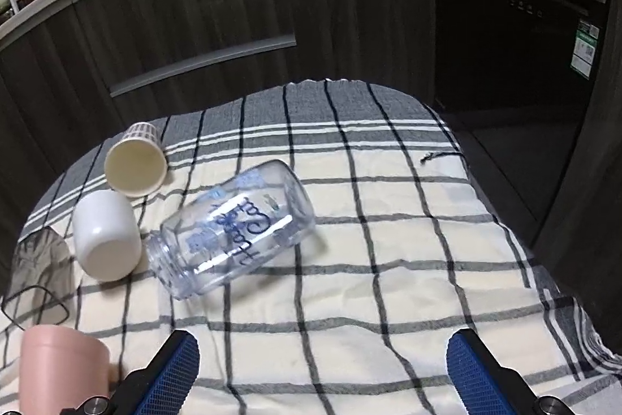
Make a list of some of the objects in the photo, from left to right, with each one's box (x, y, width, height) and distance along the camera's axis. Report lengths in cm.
1. white cup: [72, 190, 70, 91]; 25.1 cm
2. paper cup: [104, 122, 63, 76]; 34.3 cm
3. clear plastic bottle: [145, 160, 170, 140]; 23.0 cm

